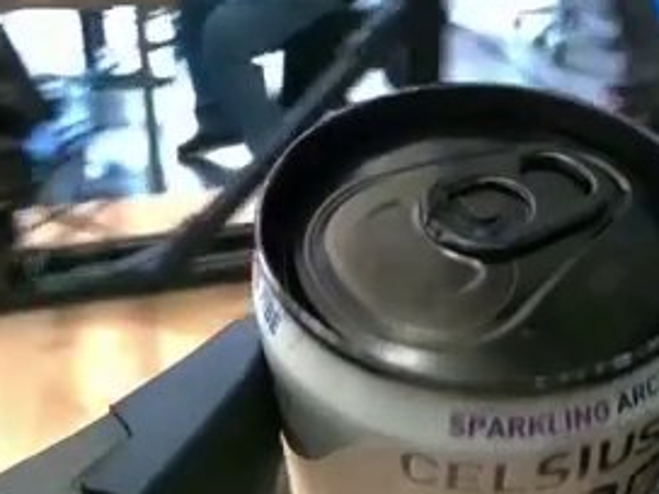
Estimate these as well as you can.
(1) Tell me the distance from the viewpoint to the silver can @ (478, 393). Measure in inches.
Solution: 3.0 inches
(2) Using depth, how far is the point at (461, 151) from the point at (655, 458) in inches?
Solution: 1.8 inches
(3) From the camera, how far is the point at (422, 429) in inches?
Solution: 3.1 inches
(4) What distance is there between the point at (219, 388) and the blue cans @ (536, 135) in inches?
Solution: I can't find the blue cans in this picture.
